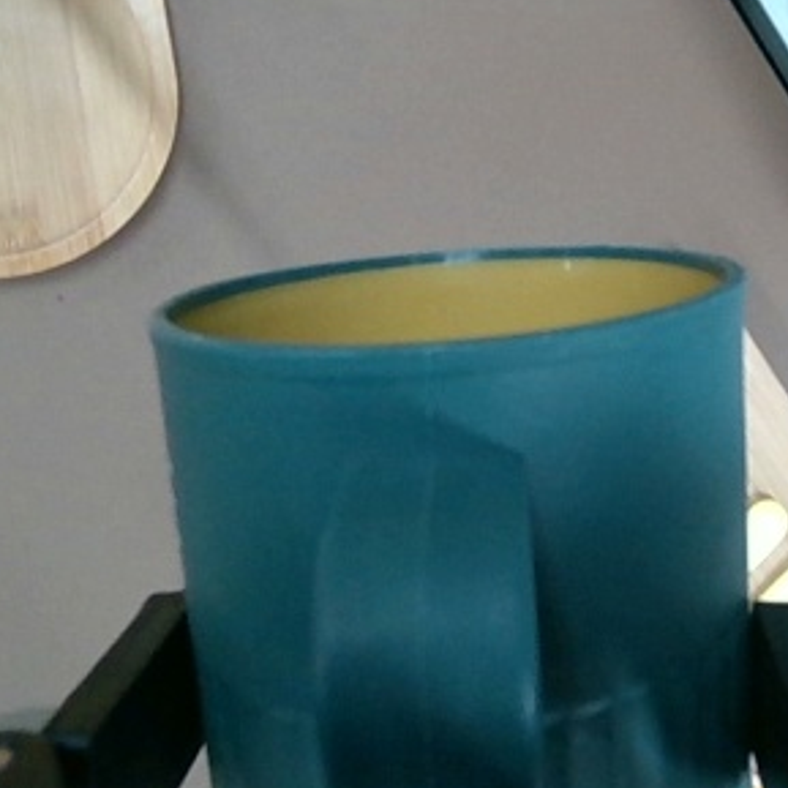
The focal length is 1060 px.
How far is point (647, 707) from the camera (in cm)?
11.7
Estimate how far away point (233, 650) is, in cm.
11.7
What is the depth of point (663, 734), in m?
0.119
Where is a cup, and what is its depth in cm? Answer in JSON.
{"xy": [459, 467], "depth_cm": 10.4}
